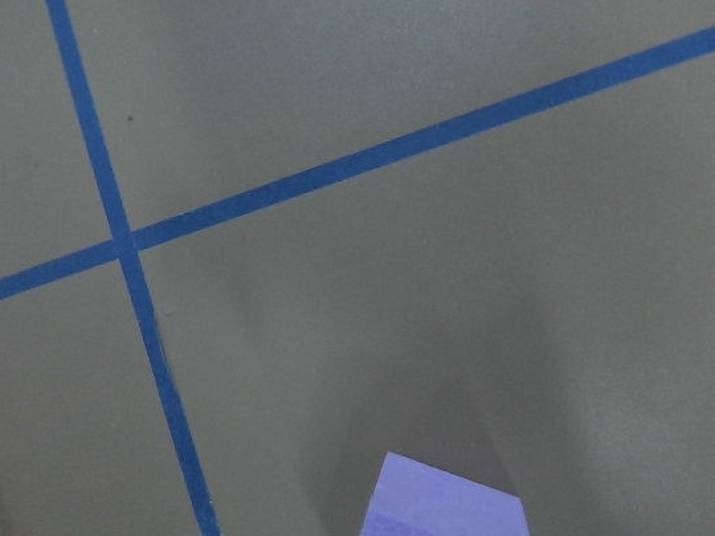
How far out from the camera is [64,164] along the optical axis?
298 millimetres

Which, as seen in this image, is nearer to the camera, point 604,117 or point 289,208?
point 604,117

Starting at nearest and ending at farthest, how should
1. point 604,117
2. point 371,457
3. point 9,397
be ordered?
point 604,117 < point 371,457 < point 9,397

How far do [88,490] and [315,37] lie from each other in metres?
0.242

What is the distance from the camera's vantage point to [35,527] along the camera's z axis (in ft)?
1.012

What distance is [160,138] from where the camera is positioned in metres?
0.289

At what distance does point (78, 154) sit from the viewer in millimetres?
296

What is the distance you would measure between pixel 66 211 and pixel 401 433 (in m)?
0.192

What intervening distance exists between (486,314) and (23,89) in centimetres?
24.9

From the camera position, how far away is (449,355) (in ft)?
0.884

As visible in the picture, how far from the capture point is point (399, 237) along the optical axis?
0.889ft

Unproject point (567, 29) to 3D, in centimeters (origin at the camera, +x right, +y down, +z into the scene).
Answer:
(8.9, -10.1, 25.5)

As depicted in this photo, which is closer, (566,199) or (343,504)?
(566,199)

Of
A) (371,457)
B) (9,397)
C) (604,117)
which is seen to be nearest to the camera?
(604,117)

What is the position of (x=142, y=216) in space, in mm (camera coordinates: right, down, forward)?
(-102, -25, 292)

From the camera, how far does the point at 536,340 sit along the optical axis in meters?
0.263

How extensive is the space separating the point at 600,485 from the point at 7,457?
28.2 cm

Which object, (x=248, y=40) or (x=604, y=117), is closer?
(x=604, y=117)

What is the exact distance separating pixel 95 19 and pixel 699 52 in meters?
0.273

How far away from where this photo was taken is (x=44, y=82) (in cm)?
29.8

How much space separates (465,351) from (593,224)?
7.7 cm

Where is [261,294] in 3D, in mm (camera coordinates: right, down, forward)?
(-44, 12, 283)

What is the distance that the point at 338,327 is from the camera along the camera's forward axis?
0.278m
